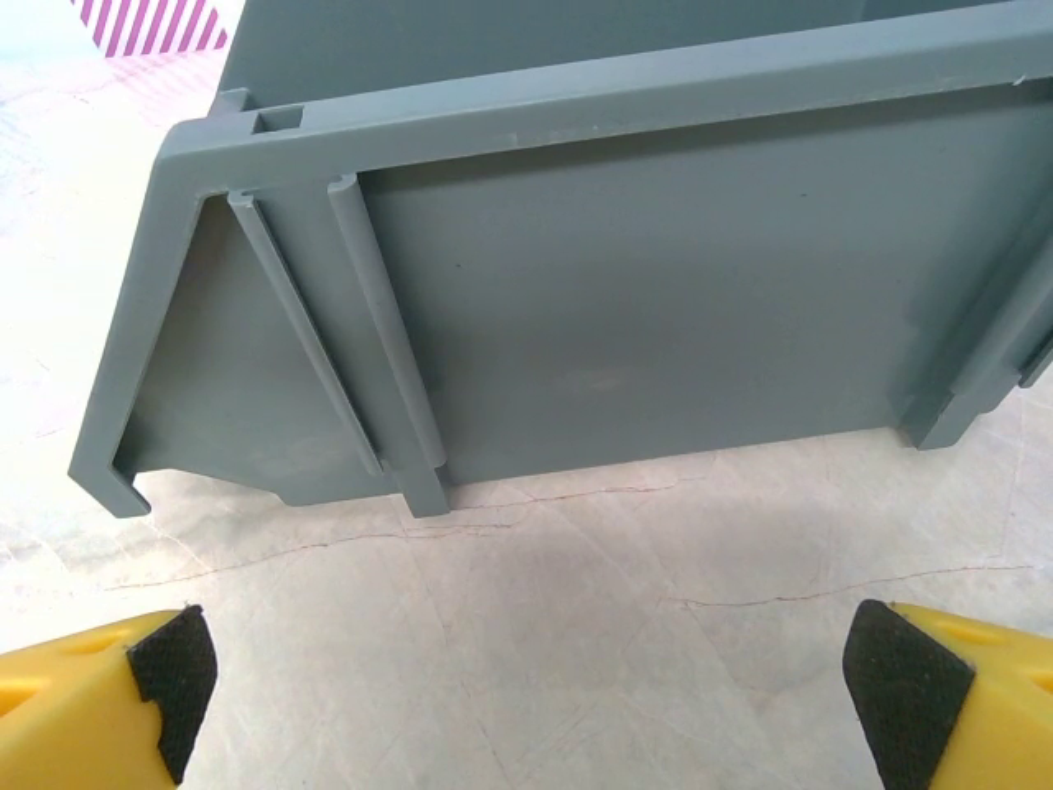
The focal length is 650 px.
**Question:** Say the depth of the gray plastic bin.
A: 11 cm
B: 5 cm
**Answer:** A

